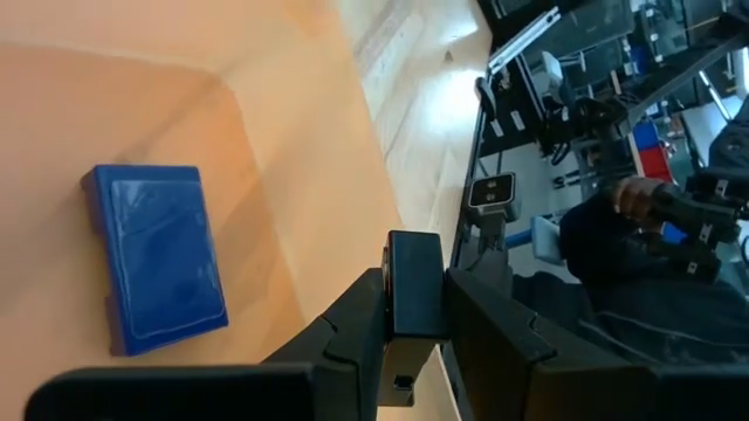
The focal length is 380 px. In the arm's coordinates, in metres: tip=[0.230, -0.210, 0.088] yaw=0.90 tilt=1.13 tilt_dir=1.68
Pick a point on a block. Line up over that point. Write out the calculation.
Block: at (144, 198)
Going straight down, the gripper lands at: (219, 300)
Offset right in the picture ≈ -0.045 m
Offset up in the picture ≈ 0.028 m
Picture right, in the arm's axes = (cos(yaw), sin(yaw)) = (cos(0.90), sin(0.90)) = (0.622, 0.783)
Picture up, in the arm's axes = (-sin(yaw), cos(yaw)) = (-0.783, 0.622)
Move = offset right · picture right + offset up · picture up = -0.045 · (0.622, 0.783) + 0.028 · (-0.783, 0.622) = (-0.050, -0.018) m
New position = tip + move = (0.230, -0.210) + (-0.050, -0.018) = (0.180, -0.228) m
Distance to move = √((-0.050)² + (-0.018)²) = 0.053 m
Lined up before moving (within 0.02 m)? 0.053 ≥ 0.02, so no
